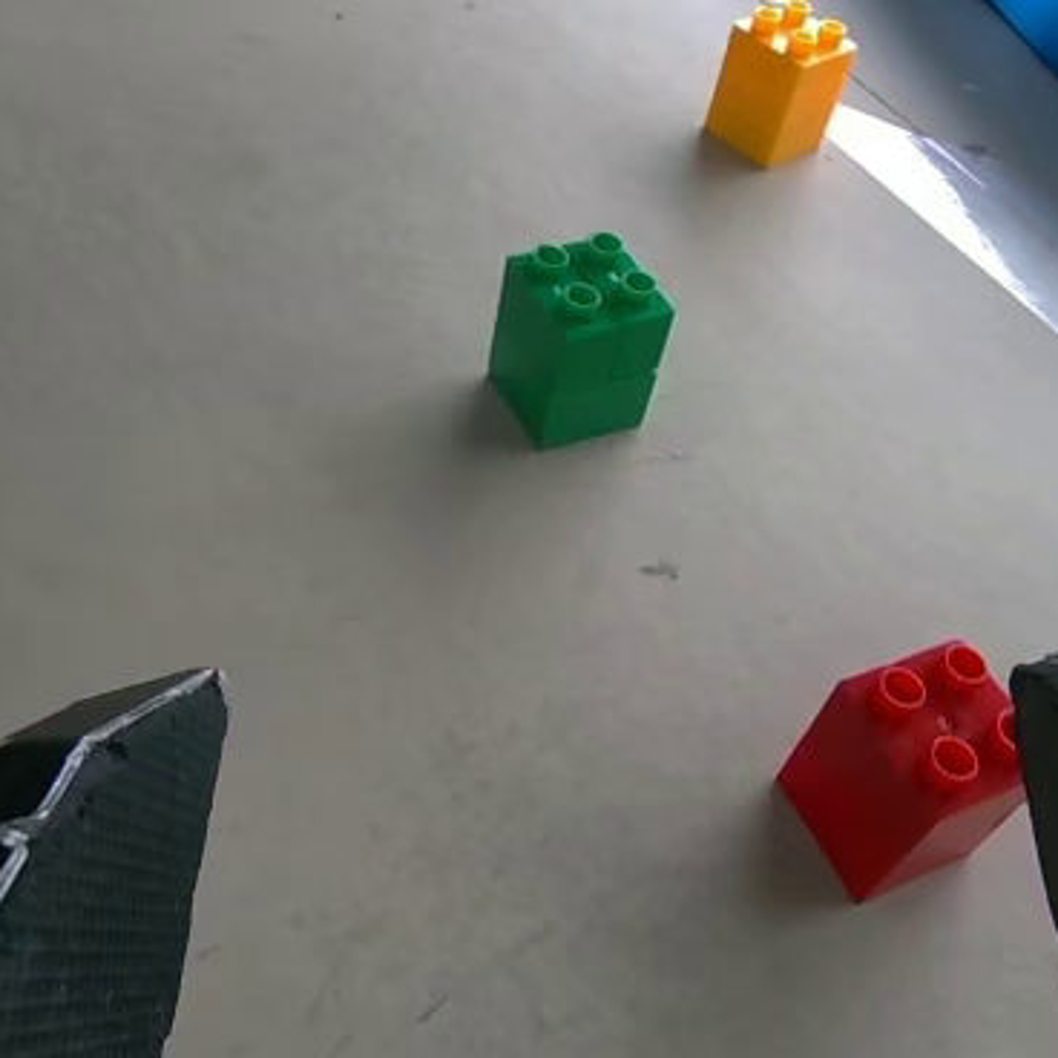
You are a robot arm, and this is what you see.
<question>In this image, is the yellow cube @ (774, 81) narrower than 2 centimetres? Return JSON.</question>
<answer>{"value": false}</answer>
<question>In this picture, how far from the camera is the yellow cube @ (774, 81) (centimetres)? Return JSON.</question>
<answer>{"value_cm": 34.5}</answer>
